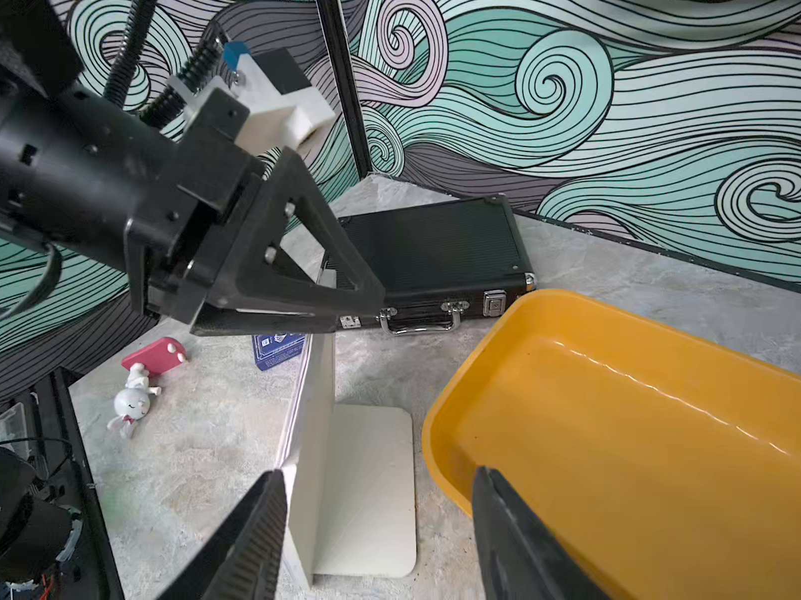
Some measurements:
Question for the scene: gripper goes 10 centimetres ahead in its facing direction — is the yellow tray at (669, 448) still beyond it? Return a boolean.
true
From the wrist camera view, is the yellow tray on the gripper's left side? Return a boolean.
false
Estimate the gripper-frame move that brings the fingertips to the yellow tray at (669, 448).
27.6 centimetres right, 17.1 centimetres down, 16.2 centimetres forward
